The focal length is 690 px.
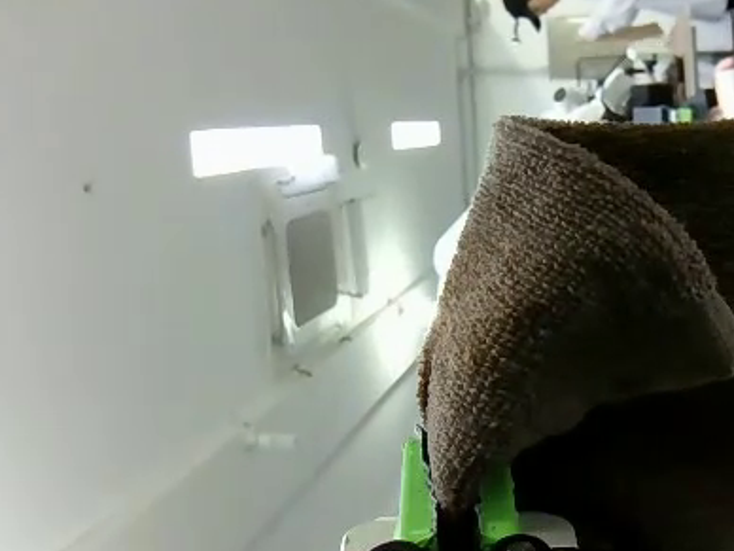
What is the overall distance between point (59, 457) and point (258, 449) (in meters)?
1.08

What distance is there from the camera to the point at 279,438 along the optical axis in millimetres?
2781

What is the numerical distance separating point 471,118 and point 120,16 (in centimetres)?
443.9

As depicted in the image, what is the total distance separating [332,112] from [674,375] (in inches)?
140.76

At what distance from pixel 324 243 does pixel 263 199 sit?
57.0 centimetres

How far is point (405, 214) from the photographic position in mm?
4549

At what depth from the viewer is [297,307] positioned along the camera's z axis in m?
3.23

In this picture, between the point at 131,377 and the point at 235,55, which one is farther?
the point at 235,55

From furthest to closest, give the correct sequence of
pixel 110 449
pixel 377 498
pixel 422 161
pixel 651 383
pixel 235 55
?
pixel 422 161, pixel 377 498, pixel 235 55, pixel 110 449, pixel 651 383

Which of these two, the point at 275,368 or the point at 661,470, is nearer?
the point at 661,470

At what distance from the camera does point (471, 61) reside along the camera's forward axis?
19.916ft

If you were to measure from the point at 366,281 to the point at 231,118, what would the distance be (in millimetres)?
1475

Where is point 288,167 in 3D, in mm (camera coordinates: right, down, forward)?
(-367, -496, 3165)

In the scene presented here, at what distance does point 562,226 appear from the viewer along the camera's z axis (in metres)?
0.12

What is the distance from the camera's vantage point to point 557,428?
0.13 meters

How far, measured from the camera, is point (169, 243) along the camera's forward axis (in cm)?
240.5

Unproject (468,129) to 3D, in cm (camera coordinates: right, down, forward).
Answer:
(89.2, -130.0, 603.1)

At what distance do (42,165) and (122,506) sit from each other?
1105 millimetres

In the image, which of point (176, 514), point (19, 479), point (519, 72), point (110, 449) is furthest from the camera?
point (519, 72)

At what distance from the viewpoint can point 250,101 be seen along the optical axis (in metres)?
2.88

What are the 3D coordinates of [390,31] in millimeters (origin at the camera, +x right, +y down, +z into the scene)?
(139, -1624, 4418)

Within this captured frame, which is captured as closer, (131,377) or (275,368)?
(131,377)

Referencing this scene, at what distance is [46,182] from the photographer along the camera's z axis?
1.87 metres
